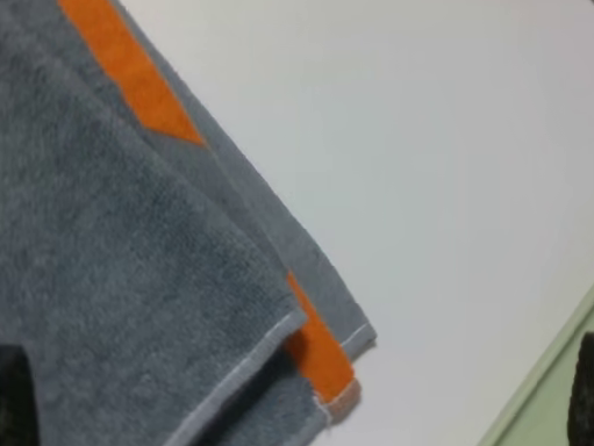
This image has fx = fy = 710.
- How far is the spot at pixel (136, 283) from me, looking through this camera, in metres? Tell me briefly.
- It's about 0.244 m away.
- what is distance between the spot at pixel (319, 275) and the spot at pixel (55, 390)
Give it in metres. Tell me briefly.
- Estimated: 0.102 m.
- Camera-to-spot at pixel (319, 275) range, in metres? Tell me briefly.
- 0.271 m.
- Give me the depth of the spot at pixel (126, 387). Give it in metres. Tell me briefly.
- About 0.236 m.
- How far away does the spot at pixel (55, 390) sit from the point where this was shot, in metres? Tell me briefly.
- The camera is 0.230 m from the spot at pixel (55, 390).
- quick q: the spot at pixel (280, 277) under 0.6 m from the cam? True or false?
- True.
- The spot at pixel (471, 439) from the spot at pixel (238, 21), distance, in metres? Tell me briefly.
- That's roughly 0.190 m.
